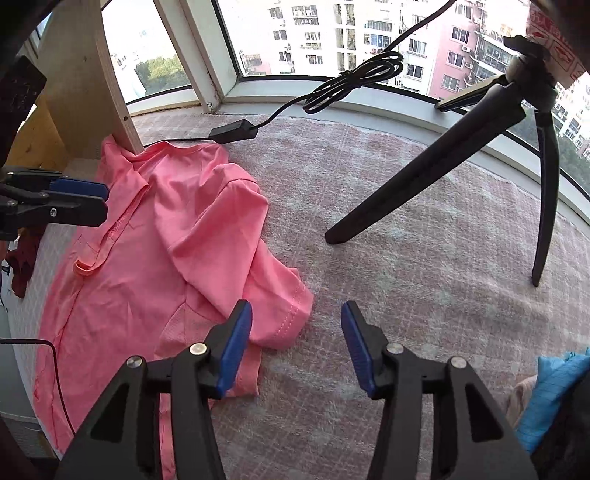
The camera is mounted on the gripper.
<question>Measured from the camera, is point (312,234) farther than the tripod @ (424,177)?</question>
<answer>Yes</answer>
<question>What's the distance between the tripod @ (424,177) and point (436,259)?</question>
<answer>About 8.3 centimeters</answer>
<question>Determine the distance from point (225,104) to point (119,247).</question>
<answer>About 26.7 centimeters</answer>
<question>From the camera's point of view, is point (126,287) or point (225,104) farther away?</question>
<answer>Point (225,104)</answer>
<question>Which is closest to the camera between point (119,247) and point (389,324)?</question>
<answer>Point (389,324)</answer>
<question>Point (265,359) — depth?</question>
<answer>About 15.4 centimeters</answer>
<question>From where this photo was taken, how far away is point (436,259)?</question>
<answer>About 16.4 centimeters</answer>
